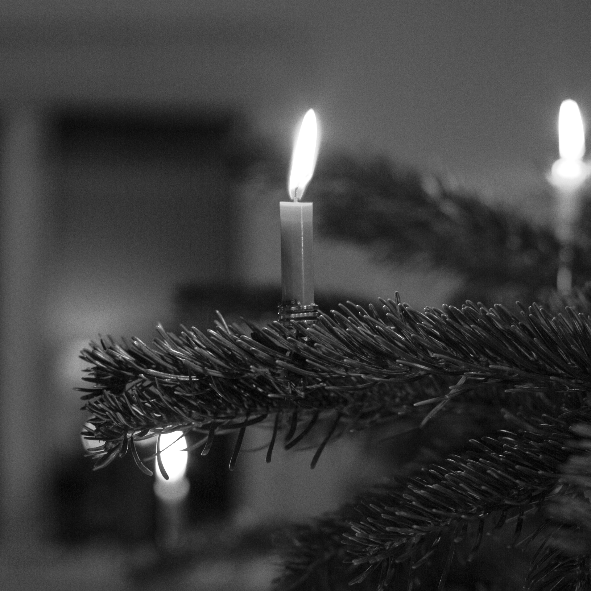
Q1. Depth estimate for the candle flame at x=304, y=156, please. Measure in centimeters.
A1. Roughly 42.5 cm.

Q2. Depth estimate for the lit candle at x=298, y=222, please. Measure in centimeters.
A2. Roughly 37.3 cm.

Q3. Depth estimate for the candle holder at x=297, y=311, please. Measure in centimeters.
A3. Roughly 36.0 cm.

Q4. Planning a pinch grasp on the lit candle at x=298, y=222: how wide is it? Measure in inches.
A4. Looks like 0.4 in.

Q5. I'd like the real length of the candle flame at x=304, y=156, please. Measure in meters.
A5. It comes to about 0.039 m.

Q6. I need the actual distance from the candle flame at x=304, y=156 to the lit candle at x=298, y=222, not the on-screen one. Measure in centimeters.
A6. About 6.2 cm, straight-line.

